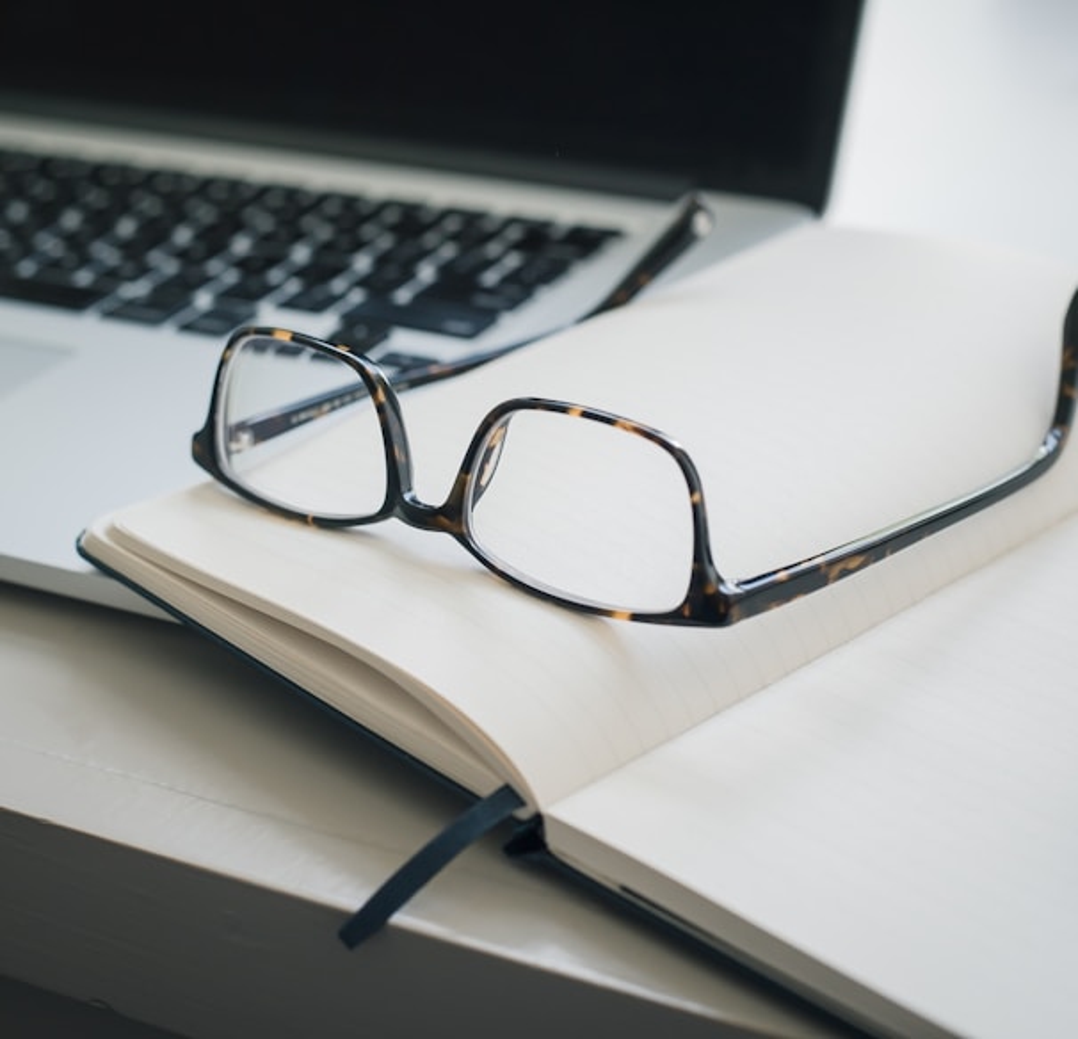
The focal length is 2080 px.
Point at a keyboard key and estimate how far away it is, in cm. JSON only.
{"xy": [427, 315], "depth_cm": 63.8}
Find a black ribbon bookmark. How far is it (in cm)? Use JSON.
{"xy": [429, 863], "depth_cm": 42.1}
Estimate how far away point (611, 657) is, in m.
0.444
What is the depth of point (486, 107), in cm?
76.1
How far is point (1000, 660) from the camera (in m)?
0.465
